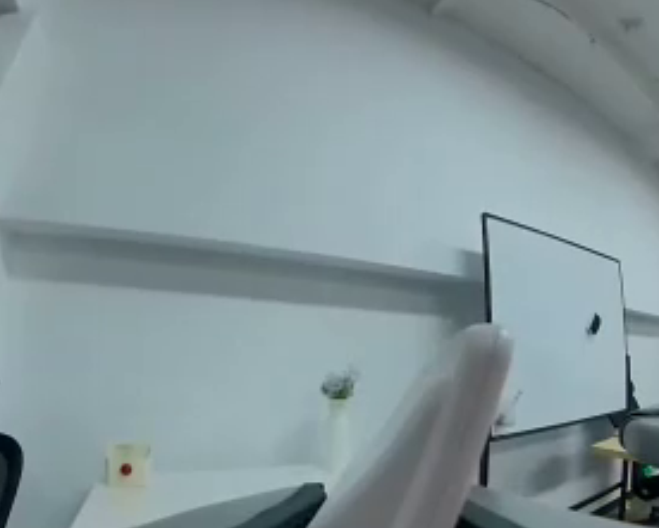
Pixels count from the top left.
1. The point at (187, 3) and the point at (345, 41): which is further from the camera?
The point at (345, 41)
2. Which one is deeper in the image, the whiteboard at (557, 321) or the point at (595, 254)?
The point at (595, 254)
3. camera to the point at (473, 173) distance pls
Approximately 1.66 m
